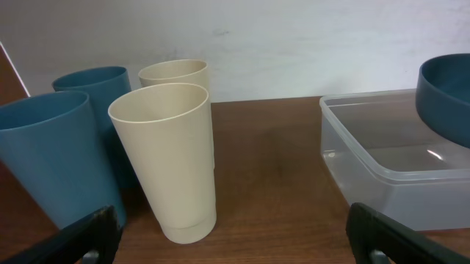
<question>How far must the fingertips go to be at the blue bowl seen at (441, 100) (millimetres)? Tell me briefly.</question>
<answer>I estimate 255 mm.</answer>
<question>What forward distance along the gripper's pointing direction separates the fingertips from the blue cup seen at (53, 154) (millimetres)? Tell me briefly.</question>
<answer>Approximately 109 mm.</answer>
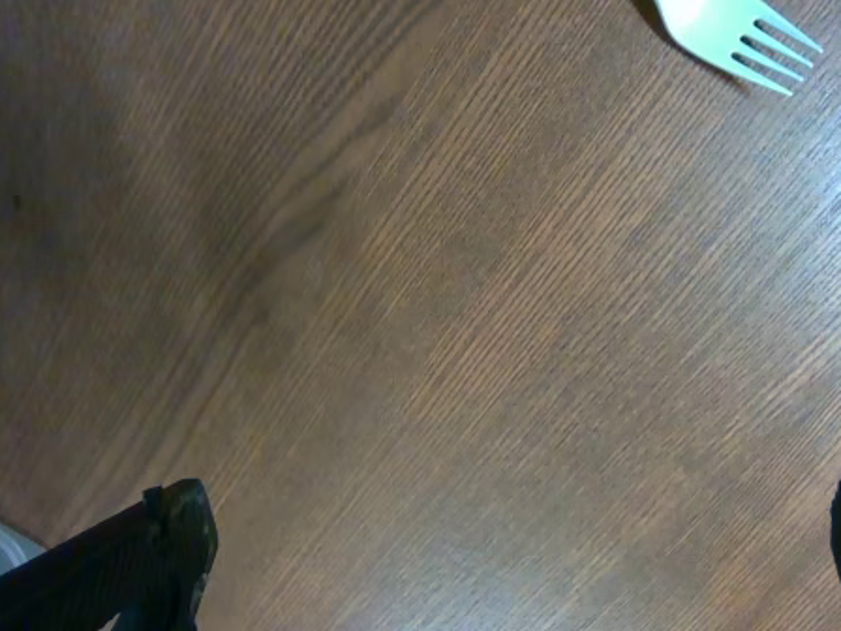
<question>How far must the fingertips go to be at the white plastic fork (millimetres)? Tell me briefly.</question>
<answer>I estimate 181 mm.</answer>
